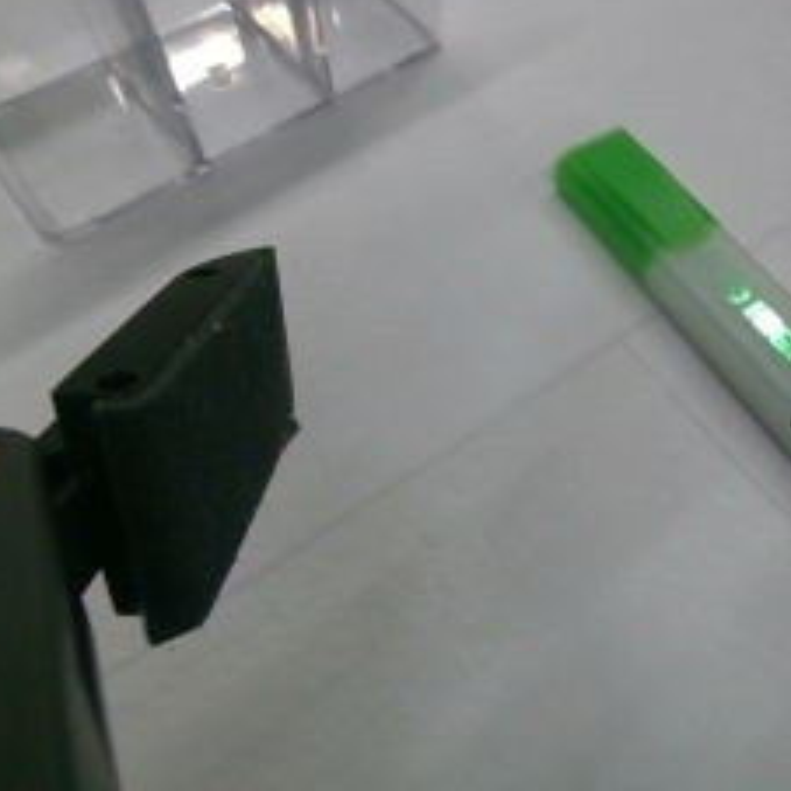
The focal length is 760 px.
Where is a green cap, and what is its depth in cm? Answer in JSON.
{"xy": [635, 204], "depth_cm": 18.6}
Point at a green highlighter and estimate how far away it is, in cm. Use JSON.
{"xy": [736, 313], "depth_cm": 17.2}
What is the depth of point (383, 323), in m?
0.182
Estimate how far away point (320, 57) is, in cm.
20.9
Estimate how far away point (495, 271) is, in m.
0.191
